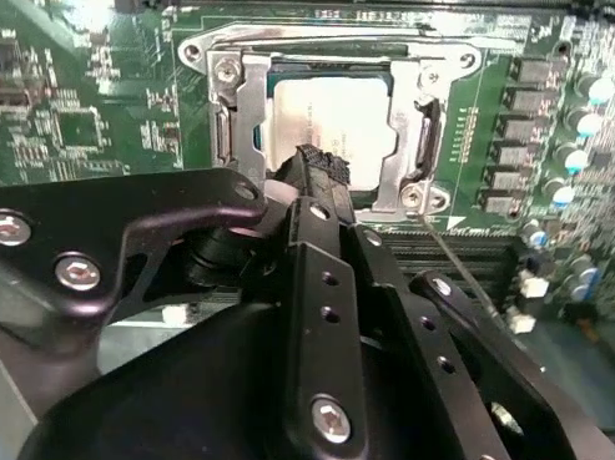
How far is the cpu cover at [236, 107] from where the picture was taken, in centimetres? 17.3 cm from the camera.
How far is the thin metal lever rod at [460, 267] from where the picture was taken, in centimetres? 20.9 cm from the camera.
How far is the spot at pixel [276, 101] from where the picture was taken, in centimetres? 16.8 cm from the camera.
